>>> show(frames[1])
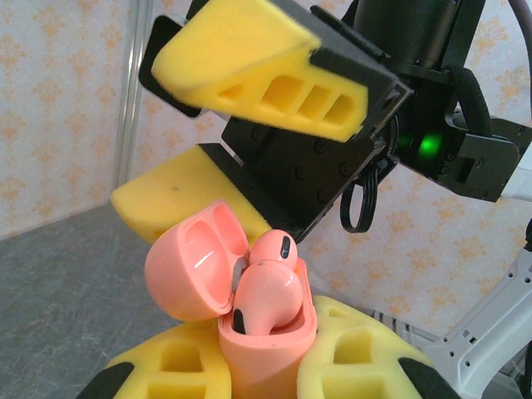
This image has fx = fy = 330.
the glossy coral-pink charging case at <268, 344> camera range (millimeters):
62
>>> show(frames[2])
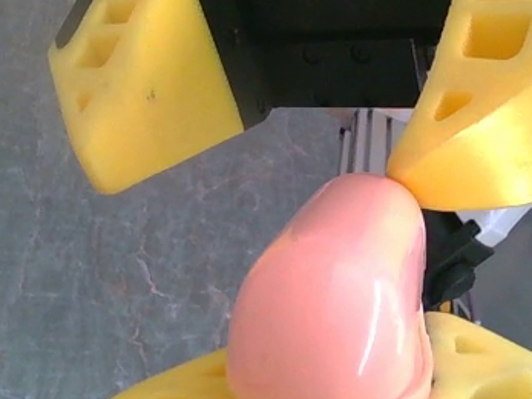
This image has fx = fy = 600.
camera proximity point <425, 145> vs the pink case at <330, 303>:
pink case at <330, 303>
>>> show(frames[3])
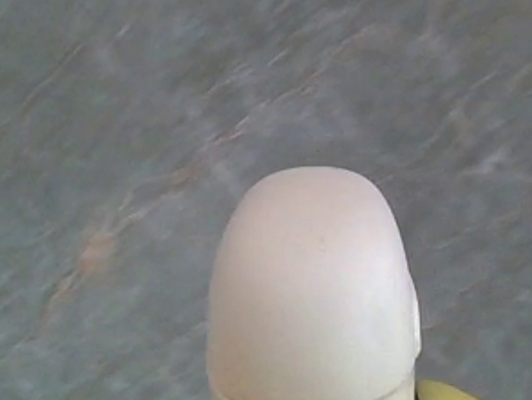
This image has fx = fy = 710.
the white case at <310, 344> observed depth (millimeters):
63
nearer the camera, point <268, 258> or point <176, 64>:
point <268, 258>
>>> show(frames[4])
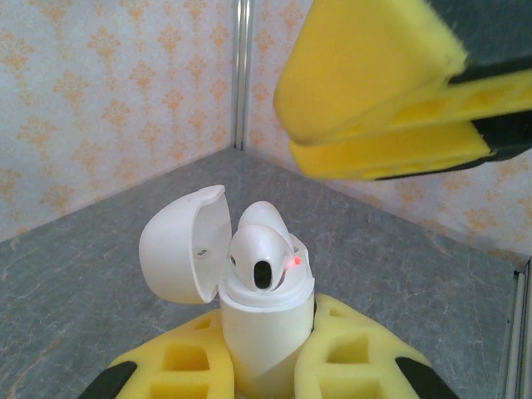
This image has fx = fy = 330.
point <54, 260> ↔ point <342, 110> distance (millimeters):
577
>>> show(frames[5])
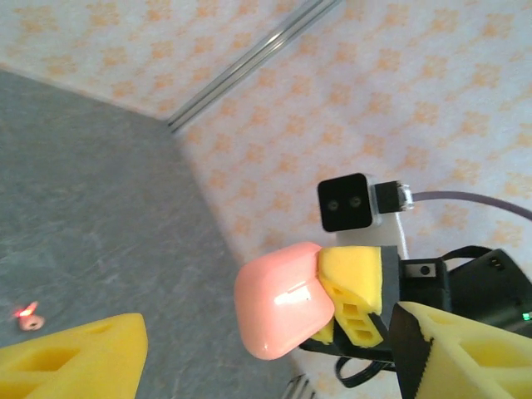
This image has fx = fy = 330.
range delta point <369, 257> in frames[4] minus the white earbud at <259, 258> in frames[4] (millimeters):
517
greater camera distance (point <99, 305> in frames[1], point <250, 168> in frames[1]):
point <99, 305> in frames[1]
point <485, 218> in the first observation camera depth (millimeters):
626
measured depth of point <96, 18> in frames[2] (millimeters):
149
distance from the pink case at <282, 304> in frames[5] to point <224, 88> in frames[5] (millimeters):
777
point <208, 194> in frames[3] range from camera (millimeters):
288
